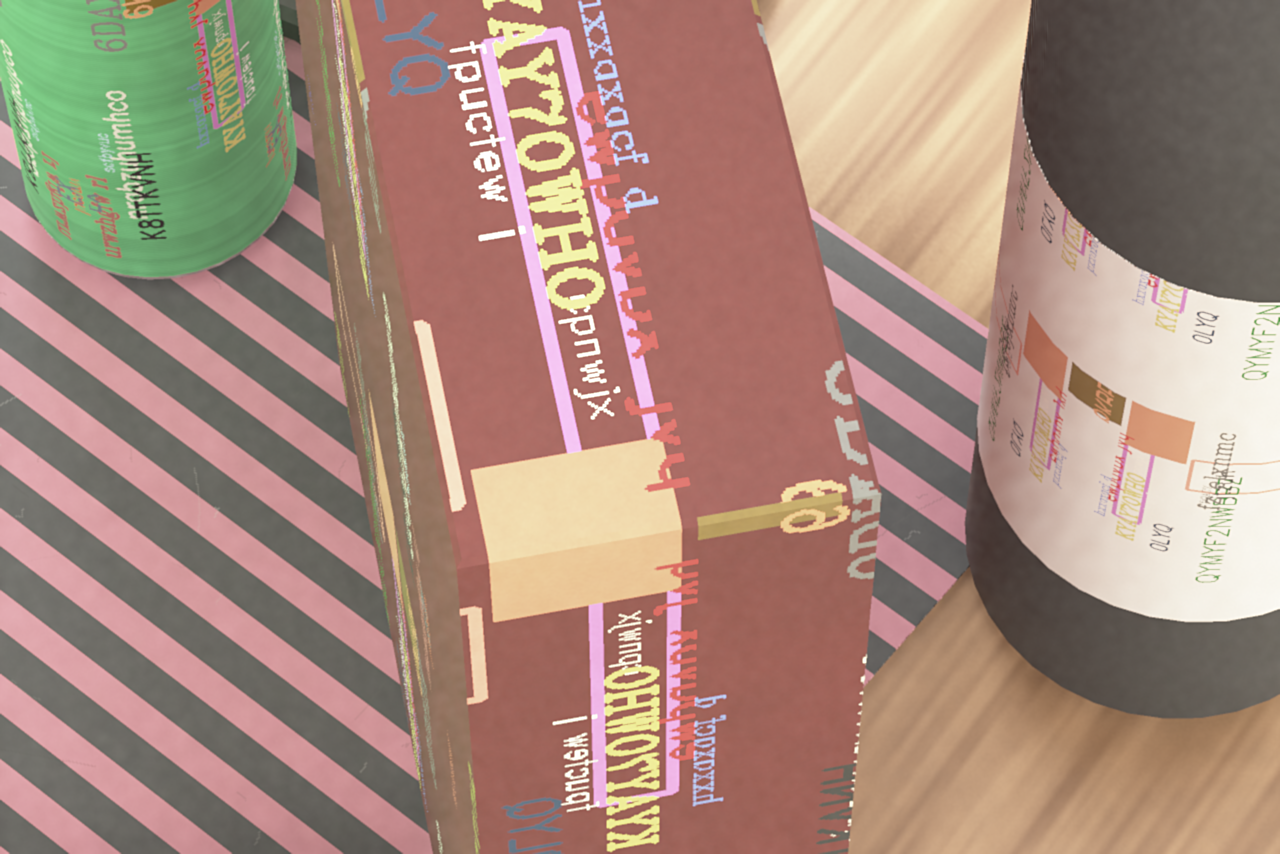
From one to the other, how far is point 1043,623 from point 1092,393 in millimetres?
87

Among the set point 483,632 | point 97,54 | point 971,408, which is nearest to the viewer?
point 483,632

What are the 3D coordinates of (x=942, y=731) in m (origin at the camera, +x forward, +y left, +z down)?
(0.840, -0.055, 0.056)

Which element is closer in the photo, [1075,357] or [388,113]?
[388,113]

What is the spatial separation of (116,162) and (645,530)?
31.3 centimetres

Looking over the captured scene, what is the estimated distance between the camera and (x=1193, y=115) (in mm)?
675

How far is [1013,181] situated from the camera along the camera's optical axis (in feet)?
2.44

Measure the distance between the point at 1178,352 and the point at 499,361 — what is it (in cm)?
19.2

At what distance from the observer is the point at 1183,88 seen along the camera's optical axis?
0.67 m

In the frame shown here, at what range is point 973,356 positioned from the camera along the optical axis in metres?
0.88

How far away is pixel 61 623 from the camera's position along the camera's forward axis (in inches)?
33.48

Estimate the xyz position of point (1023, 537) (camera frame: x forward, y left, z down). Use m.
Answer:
(0.811, -0.068, 0.019)

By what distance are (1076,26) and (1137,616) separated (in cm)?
15.5

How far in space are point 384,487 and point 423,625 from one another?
66 millimetres

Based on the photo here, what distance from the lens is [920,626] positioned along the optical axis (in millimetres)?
851

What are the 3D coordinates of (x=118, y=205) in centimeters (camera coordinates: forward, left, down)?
(85.8, 9.7, -4.1)

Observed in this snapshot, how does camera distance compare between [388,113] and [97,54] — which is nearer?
[388,113]

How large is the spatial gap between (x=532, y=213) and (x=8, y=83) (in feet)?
0.95

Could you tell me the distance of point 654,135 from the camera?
58.1cm

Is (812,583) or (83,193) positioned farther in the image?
(83,193)

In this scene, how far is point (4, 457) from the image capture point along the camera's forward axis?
867 mm

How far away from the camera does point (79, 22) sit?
80.5cm

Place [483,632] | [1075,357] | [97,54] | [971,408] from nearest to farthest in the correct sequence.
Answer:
[483,632] → [1075,357] → [97,54] → [971,408]
